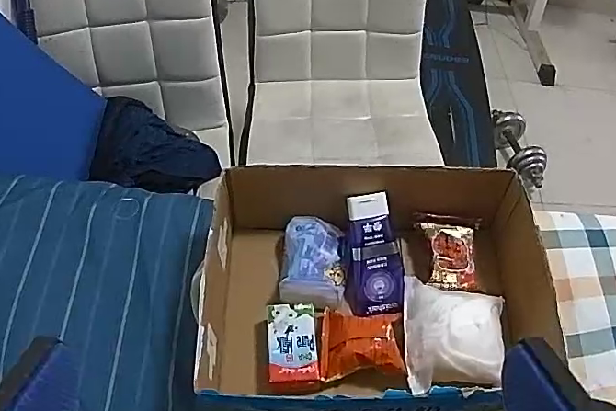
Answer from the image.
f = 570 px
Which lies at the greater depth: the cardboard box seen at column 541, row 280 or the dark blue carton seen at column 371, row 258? The dark blue carton, I'd say.
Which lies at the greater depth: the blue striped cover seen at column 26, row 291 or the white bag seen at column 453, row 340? The blue striped cover, I'd say.
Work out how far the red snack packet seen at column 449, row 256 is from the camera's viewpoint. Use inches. I'd estimate 24.2 inches.
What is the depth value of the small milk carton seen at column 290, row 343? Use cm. Roughly 55.6 centimetres from the viewpoint.
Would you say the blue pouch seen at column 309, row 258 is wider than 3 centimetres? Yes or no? yes
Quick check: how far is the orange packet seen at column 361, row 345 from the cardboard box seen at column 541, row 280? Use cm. My estimate is 19.6 centimetres.
